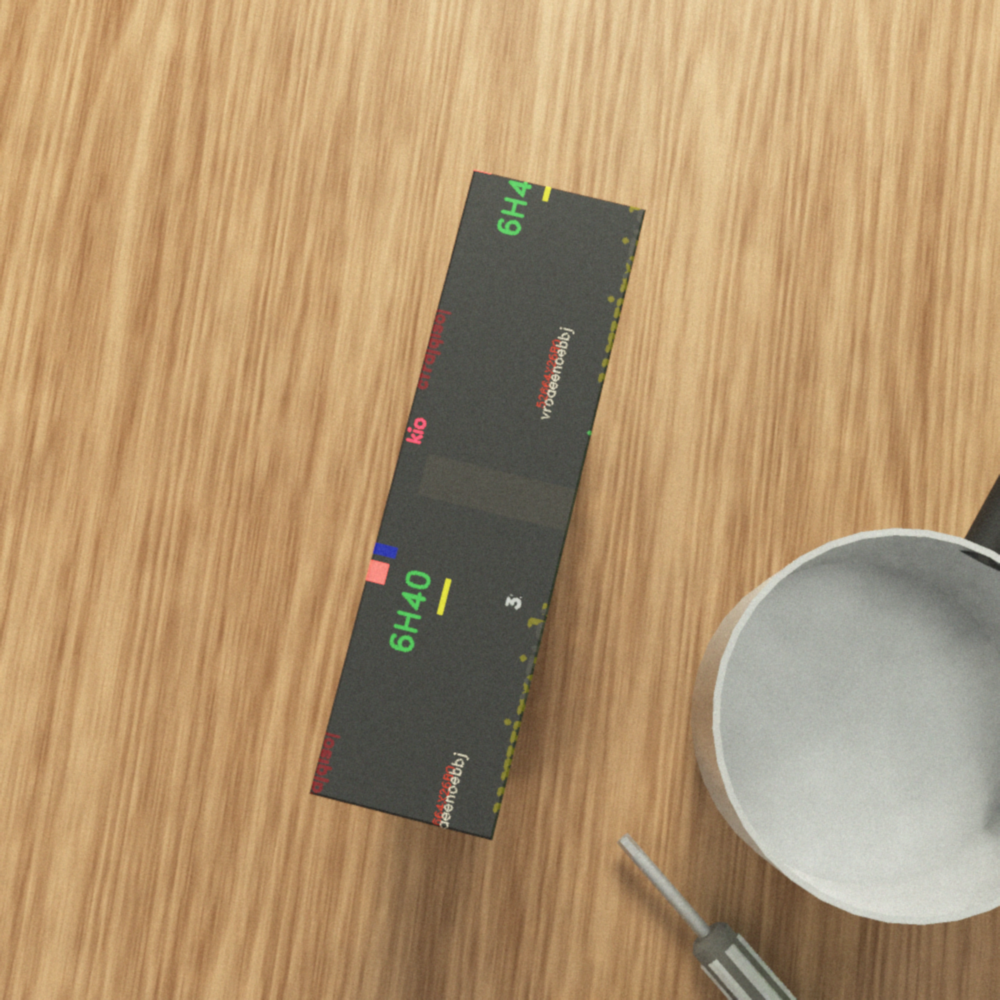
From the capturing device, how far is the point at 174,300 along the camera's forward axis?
29.11 inches

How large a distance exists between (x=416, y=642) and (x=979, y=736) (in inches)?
15.69

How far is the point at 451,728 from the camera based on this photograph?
1.329ft

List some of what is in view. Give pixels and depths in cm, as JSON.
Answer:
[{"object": "pot", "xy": [866, 721], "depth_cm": 70.0}]

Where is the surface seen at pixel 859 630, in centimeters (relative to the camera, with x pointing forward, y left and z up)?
(70.7, -18.1, -6.6)

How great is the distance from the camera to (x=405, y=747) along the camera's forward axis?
0.404 metres

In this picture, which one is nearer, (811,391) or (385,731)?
(385,731)

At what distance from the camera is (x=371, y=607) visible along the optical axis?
1.346 ft

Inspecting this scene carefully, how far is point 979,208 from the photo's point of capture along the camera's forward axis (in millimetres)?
743

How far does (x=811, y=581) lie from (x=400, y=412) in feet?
0.745

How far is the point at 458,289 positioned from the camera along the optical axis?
1.392ft

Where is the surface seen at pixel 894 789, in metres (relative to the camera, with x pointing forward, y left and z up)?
(0.695, -0.195, -0.143)

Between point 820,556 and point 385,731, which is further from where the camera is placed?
point 820,556

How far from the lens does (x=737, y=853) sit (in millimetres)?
695

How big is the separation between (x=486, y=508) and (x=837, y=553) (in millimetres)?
301

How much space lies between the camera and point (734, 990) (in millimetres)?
665

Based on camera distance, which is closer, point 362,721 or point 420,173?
point 362,721

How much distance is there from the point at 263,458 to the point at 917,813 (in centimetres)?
37.4
